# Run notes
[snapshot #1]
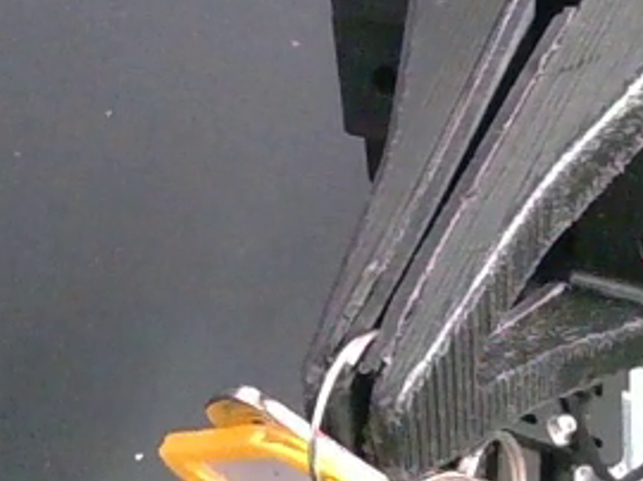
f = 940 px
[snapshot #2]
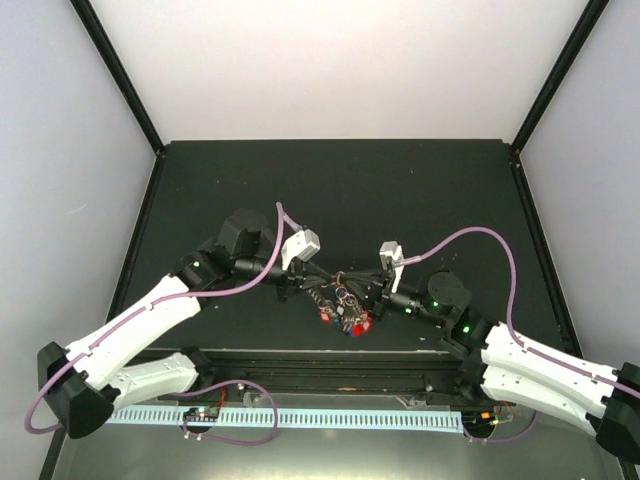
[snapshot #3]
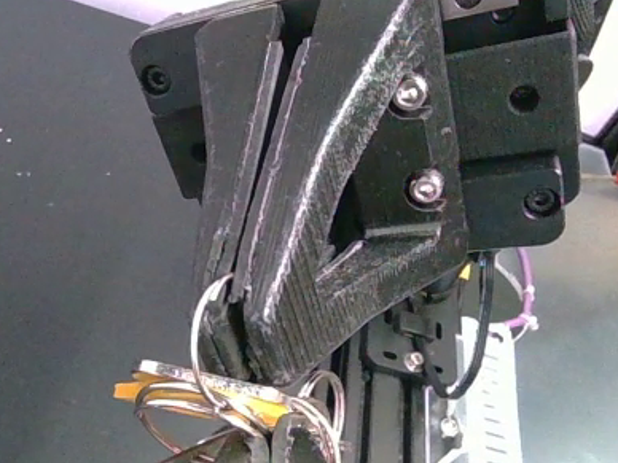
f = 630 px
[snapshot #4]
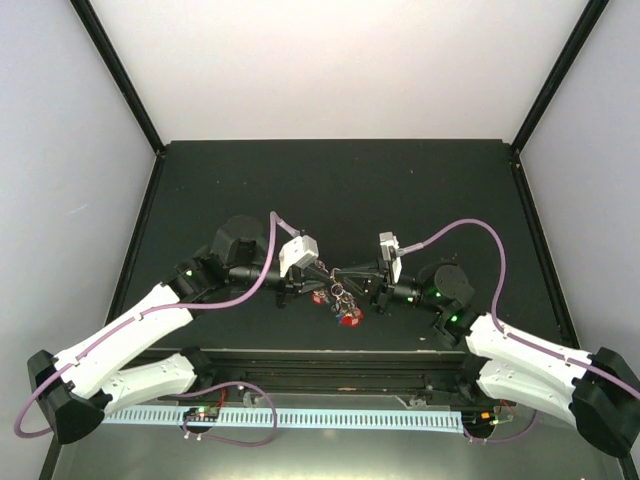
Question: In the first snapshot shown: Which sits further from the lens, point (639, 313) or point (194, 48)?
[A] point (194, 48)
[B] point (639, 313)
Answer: A

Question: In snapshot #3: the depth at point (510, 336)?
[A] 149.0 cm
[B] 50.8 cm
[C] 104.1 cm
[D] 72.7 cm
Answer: B

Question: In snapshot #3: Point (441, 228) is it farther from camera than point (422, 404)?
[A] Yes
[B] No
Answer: B

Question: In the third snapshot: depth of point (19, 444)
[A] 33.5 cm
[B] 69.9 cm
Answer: A

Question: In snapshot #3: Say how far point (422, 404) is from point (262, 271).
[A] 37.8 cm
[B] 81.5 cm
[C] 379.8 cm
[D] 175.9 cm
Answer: A

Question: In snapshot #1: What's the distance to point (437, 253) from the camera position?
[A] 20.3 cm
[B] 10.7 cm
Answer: B

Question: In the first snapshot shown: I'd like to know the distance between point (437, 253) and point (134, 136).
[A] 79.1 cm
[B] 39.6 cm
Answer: B

